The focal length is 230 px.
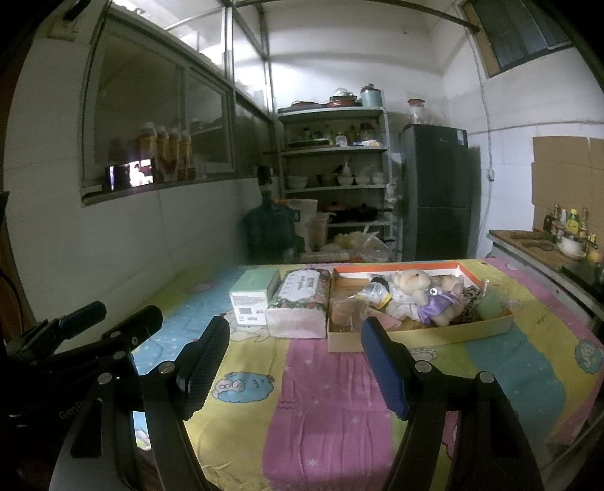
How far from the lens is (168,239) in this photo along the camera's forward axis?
1.948ft

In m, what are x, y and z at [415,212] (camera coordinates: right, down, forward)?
(1.028, -0.388, 1.802)

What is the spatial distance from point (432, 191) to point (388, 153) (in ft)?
1.643

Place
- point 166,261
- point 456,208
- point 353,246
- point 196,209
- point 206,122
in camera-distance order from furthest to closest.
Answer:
point 456,208, point 353,246, point 206,122, point 196,209, point 166,261

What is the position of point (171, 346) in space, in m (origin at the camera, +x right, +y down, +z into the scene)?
(-0.204, 0.145, 0.320)

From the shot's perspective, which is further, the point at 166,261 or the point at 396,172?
the point at 396,172

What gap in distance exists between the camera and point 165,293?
0.509 meters

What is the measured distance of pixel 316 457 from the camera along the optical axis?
6.01 inches

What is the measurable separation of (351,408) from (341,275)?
30.9cm

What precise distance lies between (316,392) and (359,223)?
193.3 centimetres

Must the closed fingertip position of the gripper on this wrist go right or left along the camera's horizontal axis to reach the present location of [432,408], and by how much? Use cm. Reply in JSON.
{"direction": "right", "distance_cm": 4.1}

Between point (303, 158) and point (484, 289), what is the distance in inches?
85.48

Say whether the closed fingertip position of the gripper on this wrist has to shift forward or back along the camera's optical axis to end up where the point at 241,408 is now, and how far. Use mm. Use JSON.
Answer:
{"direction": "forward", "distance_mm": 85}

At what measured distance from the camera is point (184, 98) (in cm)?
69.9

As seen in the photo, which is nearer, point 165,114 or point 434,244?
point 165,114

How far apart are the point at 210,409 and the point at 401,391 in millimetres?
235

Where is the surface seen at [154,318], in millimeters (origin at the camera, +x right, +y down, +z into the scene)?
(-97, 42, 133)

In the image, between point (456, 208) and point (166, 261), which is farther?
point (456, 208)

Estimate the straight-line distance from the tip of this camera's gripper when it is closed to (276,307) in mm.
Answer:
190

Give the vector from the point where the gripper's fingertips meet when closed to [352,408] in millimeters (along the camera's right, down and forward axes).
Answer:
(57, 122, 73)

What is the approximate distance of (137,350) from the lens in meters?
0.303

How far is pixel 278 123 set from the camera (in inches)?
81.33

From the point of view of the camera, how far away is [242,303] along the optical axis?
355 millimetres

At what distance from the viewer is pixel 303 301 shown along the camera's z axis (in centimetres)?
31.9

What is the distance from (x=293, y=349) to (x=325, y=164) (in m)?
2.128

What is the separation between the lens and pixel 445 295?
0.267 meters

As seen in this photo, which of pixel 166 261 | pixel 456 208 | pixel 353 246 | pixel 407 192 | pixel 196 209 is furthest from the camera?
pixel 407 192
